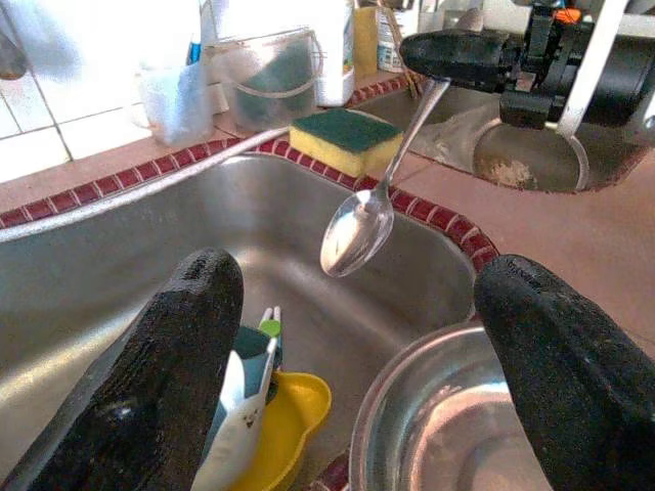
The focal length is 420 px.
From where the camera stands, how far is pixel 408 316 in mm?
389

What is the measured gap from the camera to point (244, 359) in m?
0.254

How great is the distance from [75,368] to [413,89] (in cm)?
57.0

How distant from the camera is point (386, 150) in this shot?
0.391 m

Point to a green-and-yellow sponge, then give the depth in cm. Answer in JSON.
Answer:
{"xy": [343, 138], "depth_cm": 38.7}

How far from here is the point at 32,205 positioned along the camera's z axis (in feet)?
1.153

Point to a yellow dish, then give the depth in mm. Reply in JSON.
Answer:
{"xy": [281, 410], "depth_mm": 325}

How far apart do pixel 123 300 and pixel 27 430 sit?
0.131m

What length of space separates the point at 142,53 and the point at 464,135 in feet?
1.507

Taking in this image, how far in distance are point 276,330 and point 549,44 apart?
12.92 inches

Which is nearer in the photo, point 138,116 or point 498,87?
point 498,87

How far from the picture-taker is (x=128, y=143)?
444mm

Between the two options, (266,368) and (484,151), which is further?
(484,151)

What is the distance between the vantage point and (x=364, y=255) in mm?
274

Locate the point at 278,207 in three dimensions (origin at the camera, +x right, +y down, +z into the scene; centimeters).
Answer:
(-5.8, -4.0, 45.5)

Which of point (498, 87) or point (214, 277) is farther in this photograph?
point (498, 87)

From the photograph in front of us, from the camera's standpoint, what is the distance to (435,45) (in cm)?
26.4

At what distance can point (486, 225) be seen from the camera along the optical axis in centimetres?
31.2

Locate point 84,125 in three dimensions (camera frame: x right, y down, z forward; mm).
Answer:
(-248, -118, 412)
